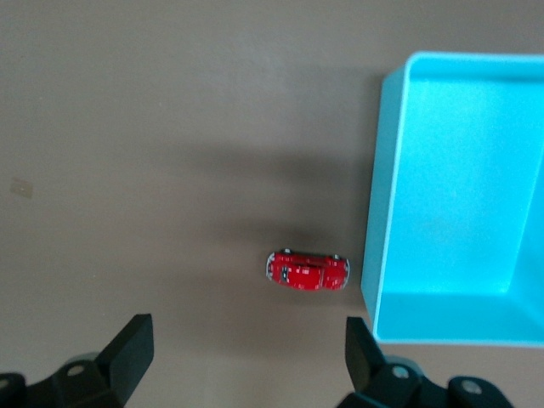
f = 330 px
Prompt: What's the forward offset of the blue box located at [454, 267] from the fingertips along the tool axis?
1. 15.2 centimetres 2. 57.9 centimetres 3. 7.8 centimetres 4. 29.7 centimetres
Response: 4

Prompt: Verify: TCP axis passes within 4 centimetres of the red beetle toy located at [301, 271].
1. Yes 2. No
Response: 2

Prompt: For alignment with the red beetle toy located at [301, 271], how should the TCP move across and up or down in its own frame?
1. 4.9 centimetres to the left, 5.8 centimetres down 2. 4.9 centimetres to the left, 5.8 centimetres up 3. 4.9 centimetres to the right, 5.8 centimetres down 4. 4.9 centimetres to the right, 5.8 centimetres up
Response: 3

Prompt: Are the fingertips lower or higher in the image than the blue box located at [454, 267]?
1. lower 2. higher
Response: 1

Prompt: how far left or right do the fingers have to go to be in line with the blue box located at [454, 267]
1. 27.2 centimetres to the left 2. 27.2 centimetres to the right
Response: 2

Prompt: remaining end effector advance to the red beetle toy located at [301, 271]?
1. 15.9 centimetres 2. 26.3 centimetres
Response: 2

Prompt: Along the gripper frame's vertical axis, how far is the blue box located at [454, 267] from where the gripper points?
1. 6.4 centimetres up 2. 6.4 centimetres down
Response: 2

